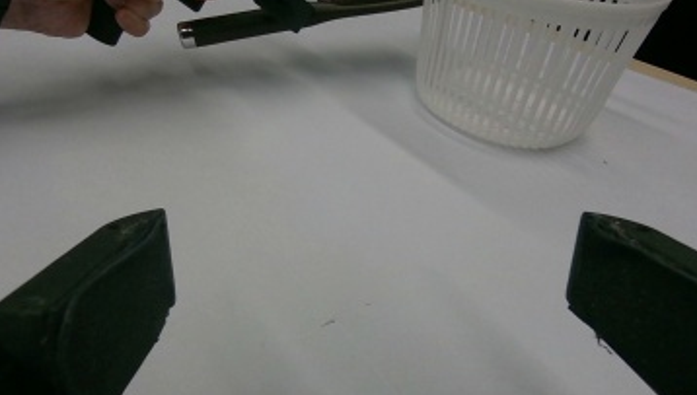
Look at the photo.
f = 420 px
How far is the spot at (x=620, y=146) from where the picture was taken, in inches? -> Approximately 11.7 in
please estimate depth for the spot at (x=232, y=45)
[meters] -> Approximately 0.382 m
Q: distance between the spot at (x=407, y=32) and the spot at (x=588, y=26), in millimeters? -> Approximately 239 mm
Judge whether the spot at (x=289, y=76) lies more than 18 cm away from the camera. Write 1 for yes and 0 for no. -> 1
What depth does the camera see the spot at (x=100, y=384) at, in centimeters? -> Approximately 6.2 cm
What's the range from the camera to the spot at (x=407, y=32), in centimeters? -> Approximately 43.5 cm
